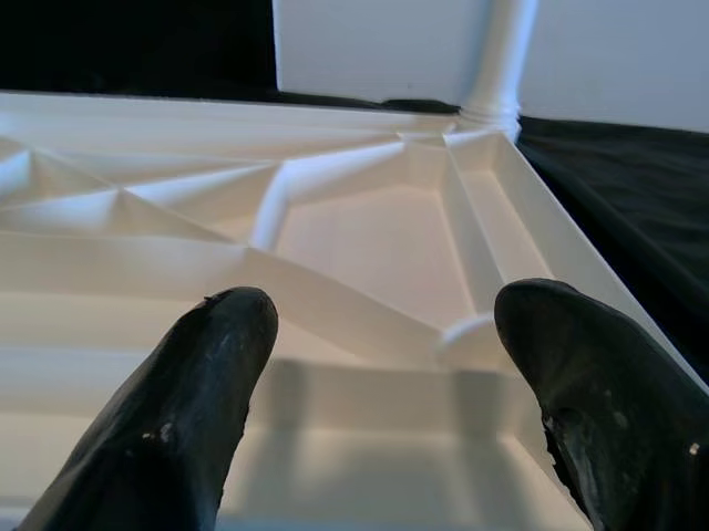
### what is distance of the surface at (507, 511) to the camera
12.8 centimetres

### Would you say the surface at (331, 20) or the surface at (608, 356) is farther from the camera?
the surface at (331, 20)

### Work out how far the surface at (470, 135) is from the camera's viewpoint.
32.7 centimetres

